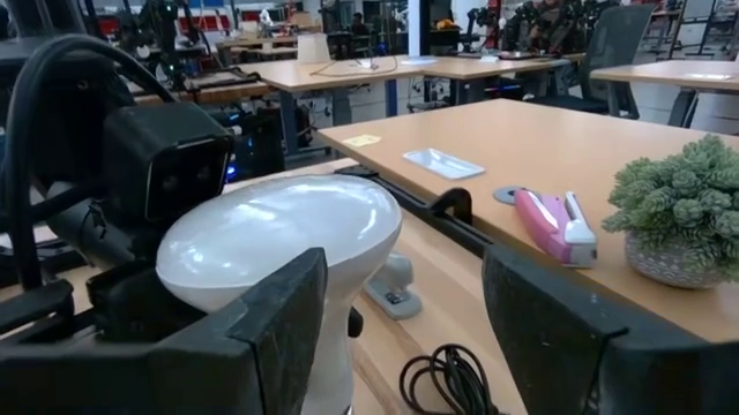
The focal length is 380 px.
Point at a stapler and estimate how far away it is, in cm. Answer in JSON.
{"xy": [552, 217], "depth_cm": 46.9}
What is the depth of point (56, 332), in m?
0.15
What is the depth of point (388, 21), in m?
3.60
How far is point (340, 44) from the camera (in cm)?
326.6
